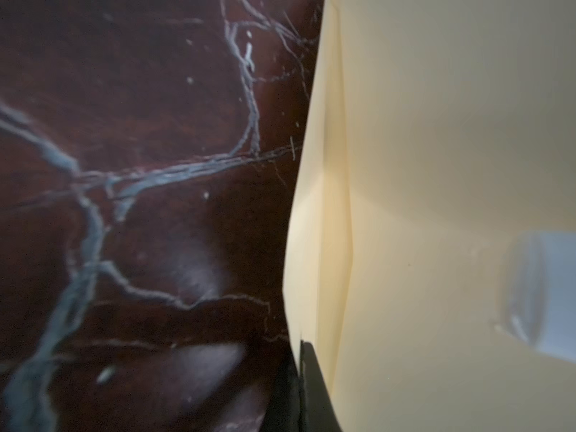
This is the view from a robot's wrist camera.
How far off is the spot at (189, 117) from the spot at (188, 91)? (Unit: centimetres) roughly 0.7 cm
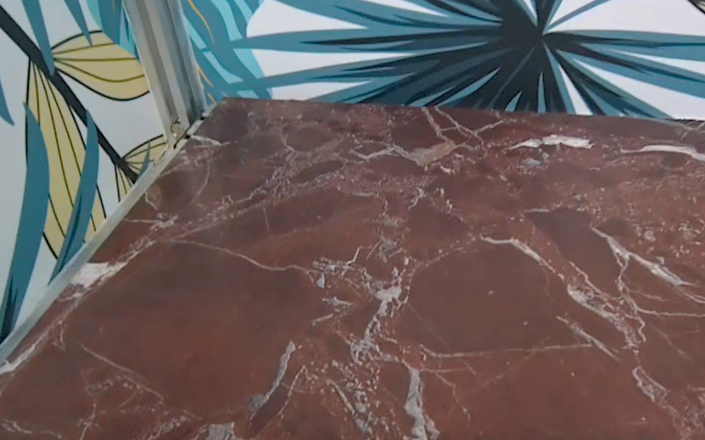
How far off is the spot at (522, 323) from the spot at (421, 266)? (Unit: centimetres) roughly 6.5 cm
